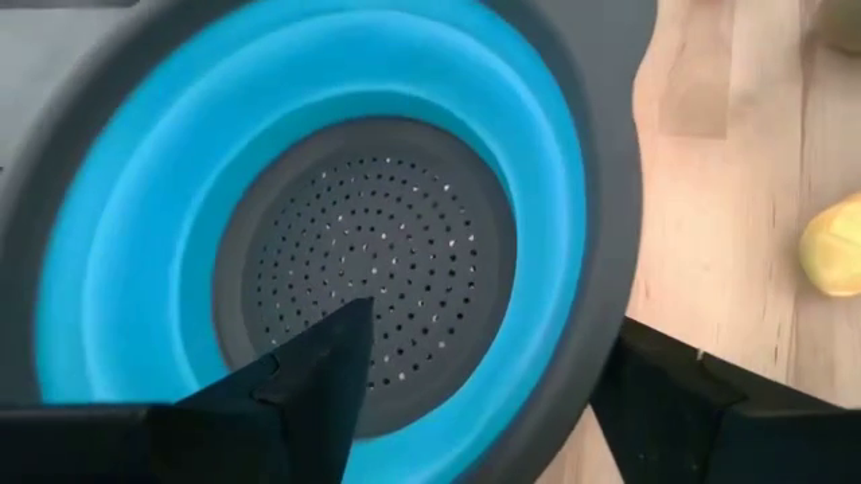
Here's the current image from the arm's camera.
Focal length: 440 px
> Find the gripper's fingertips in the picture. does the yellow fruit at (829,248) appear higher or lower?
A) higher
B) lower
A
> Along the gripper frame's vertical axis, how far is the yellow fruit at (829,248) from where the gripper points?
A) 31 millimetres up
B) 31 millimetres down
B
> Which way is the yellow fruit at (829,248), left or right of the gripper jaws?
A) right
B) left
A
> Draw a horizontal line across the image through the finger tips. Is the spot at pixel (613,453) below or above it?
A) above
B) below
B
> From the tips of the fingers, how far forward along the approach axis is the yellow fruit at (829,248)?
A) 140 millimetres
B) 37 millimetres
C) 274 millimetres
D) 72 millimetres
A
